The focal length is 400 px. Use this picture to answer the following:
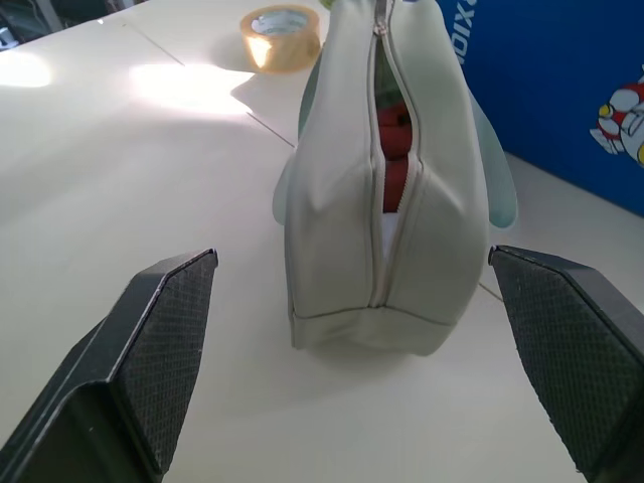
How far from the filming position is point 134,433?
0.060 m

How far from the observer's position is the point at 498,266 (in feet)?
0.332

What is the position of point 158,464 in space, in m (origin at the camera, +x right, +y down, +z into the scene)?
(-0.026, 0.037, 0.066)

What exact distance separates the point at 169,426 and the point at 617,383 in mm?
74

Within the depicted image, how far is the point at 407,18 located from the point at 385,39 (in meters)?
0.015

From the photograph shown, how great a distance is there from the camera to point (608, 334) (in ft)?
0.200

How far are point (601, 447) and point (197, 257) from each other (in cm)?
8.5

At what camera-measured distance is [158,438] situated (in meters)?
0.066

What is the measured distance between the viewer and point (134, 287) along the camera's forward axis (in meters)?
0.073

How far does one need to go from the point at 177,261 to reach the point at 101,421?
3.6cm

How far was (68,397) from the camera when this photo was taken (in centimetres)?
5.3

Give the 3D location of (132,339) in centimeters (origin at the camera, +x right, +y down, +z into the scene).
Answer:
(-2.8, 1.5, 6.1)

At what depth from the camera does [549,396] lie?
77 millimetres

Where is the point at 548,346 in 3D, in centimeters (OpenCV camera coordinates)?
(4.6, 2.1, 7.8)

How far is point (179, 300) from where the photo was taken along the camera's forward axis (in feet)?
0.253

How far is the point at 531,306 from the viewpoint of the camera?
0.085 metres
